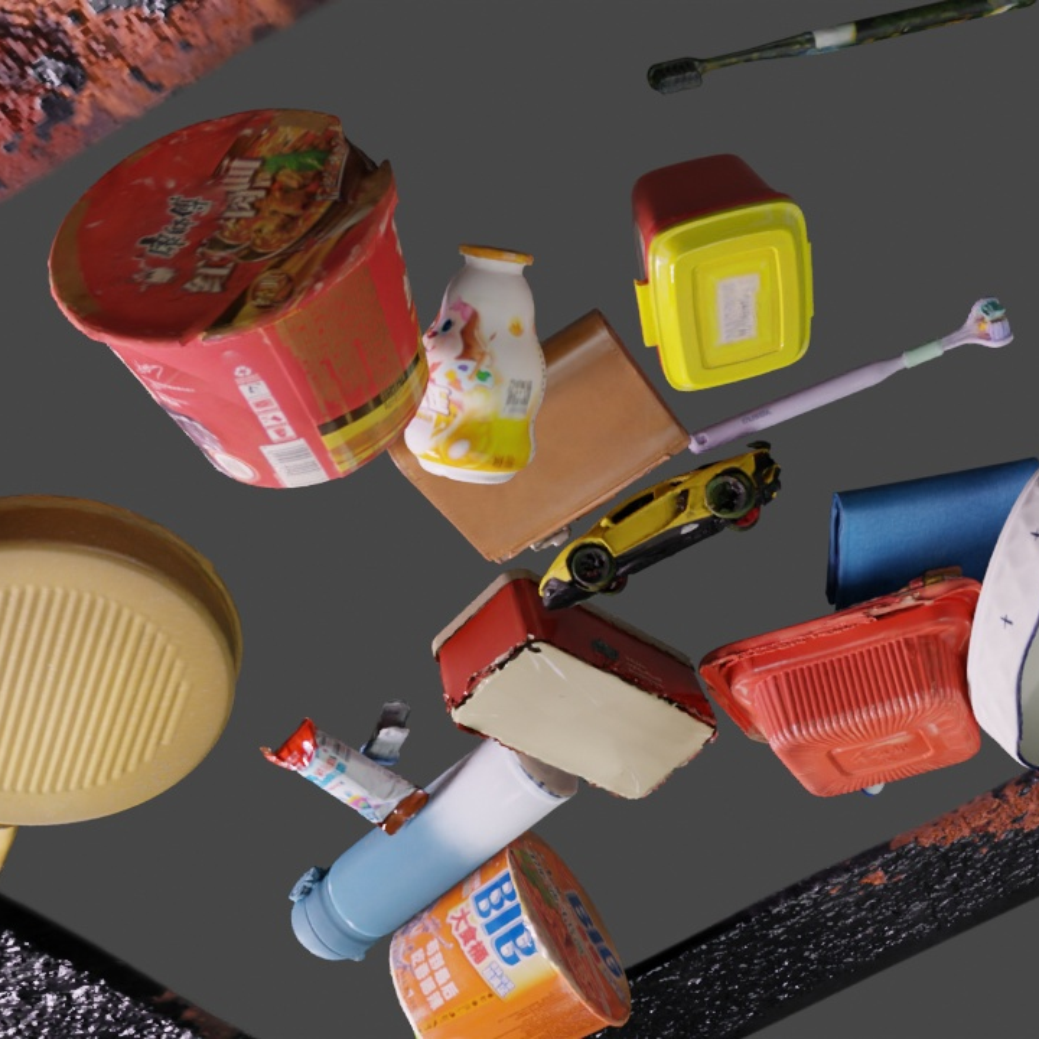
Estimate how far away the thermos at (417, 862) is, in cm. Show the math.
Opposite edges: (301, 944), (538, 761)
True size across the view: about 19.9 cm
Apparent size = sqrt((538 - 301)^2 + (944 - 761)^2) = 299 px
Focal length: about 1320 px
Distance from the camera = focal length * true size / apparent size = 1320 * 19.9 / 299 = 87.9 cm
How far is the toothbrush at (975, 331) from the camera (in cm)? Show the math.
Opposite edges: (692, 435), (1010, 323)
True size across the view: about 18.7 cm
Apparent size = sqrt((1010 - 692)^2 + (435 - 323)^2) = 337 px
Distance from the camera = focal length * true size / apparent size = 1320 * 18.7 / 337 = 73.2 cm
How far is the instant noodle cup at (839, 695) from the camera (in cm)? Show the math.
Opposite edges: (703, 682), (980, 587)
True size across the view: about 18.7 cm
Apparent size = sqrt((980 - 703)^2 + (682 - 587)^2) = 293 px
Distance from the camera = focal length * true size / apparent size = 1320 * 18.7 / 293 = 84.2 cm
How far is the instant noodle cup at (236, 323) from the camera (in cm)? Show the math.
Opposite edges: (51, 296), (411, 296)
True size across the view: about 15.1 cm
Apparent size = 411 - 51 = 360 px
Distance from the camera = focal length * true size / apparent size = 1320 * 15.1 / 360 = 55.4 cm
